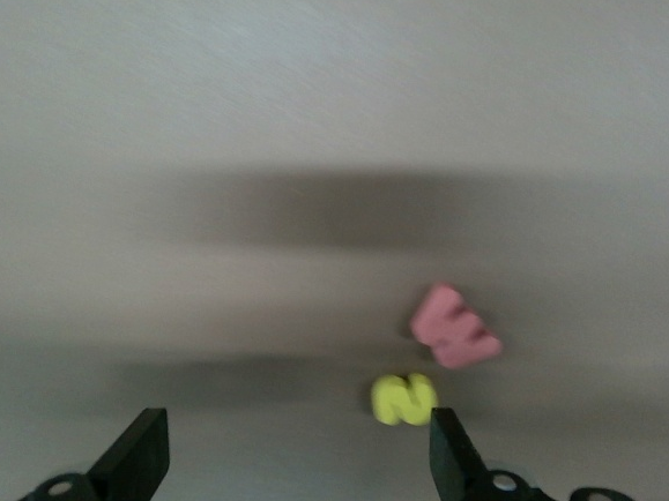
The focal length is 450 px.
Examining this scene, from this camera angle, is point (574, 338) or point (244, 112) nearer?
point (244, 112)

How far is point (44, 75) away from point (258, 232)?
0.094 m

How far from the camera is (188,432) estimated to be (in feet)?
0.655

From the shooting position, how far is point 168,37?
0.507ft

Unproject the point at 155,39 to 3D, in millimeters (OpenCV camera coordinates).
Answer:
(-63, -74, 154)

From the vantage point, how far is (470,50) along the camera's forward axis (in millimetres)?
159

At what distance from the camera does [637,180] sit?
0.573ft

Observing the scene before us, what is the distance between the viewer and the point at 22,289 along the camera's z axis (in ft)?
0.585

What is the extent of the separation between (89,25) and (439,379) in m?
0.193

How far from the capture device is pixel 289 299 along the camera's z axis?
0.602 ft

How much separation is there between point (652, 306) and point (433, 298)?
0.096 m

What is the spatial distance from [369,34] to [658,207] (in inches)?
5.21

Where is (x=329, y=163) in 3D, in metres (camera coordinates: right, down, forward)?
(-0.002, -0.033, 0.169)

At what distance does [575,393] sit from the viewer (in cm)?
20.1

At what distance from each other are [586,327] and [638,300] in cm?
2.4

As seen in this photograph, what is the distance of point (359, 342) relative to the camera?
19.0 centimetres

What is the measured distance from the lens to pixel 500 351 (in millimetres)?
194

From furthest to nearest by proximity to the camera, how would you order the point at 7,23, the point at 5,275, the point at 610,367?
the point at 610,367, the point at 5,275, the point at 7,23

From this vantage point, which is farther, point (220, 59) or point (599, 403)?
point (599, 403)

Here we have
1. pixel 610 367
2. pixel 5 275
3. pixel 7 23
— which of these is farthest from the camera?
pixel 610 367

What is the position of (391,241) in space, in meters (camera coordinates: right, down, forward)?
(0.022, -0.003, 0.178)

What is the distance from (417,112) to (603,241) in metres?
0.093
